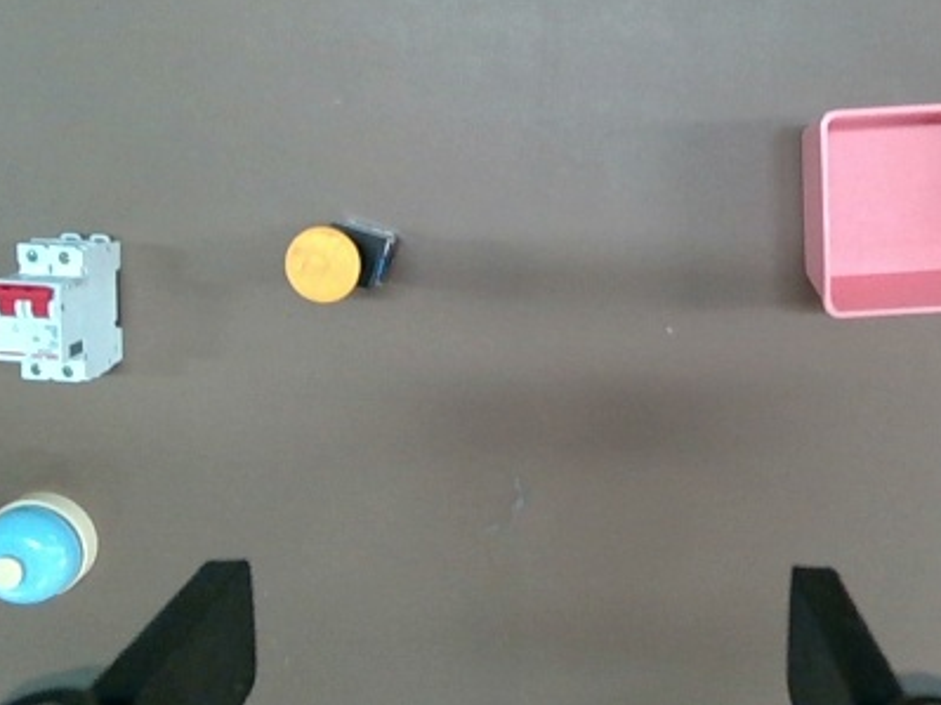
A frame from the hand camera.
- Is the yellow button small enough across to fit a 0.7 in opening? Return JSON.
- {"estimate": false}
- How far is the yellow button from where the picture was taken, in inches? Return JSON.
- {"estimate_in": 18.1}
